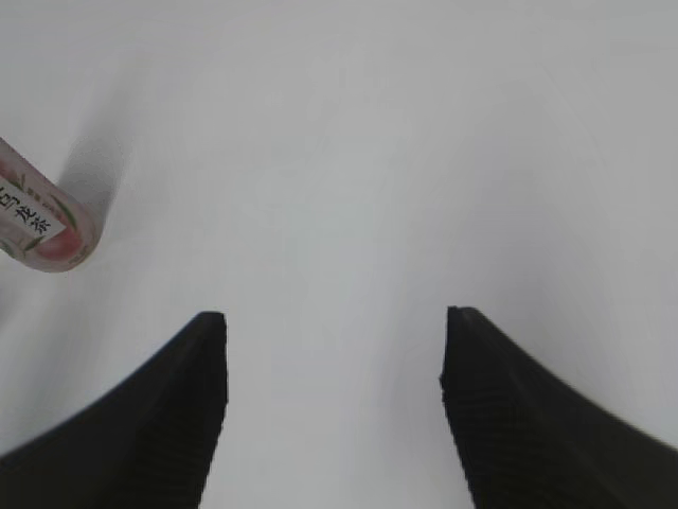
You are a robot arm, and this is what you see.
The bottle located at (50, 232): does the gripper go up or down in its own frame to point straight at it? down
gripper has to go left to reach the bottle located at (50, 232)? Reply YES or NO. YES
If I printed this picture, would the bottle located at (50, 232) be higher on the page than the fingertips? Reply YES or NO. YES
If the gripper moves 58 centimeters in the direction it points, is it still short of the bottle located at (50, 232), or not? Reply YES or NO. NO
